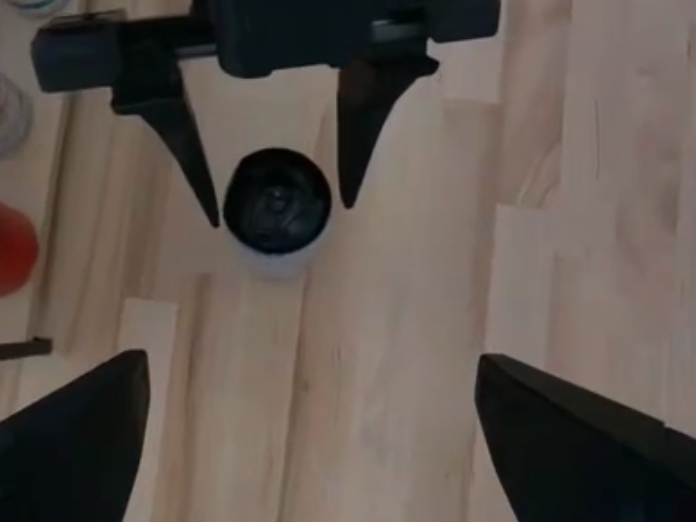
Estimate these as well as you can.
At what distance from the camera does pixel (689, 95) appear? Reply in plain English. Relative to the camera, pixel (689, 95) sits at a depth of 49.2 cm.
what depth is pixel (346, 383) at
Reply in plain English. Measured from the camera, pixel (346, 383) is 43.2 cm away.
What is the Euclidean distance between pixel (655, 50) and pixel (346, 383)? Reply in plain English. The 3D distance between pixel (655, 50) and pixel (346, 383) comes to 35.8 cm.
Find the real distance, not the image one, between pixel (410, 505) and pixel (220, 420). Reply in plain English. Measured in 3D, the distance from pixel (410, 505) to pixel (220, 420) is 15.3 cm.
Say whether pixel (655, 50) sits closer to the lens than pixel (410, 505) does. No.
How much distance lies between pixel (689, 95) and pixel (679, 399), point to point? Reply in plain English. In the real scene, pixel (689, 95) and pixel (679, 399) are separated by 23.6 cm, point to point.
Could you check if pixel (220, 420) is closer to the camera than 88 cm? Yes.
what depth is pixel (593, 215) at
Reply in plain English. Relative to the camera, pixel (593, 215) sits at a depth of 47.1 cm.
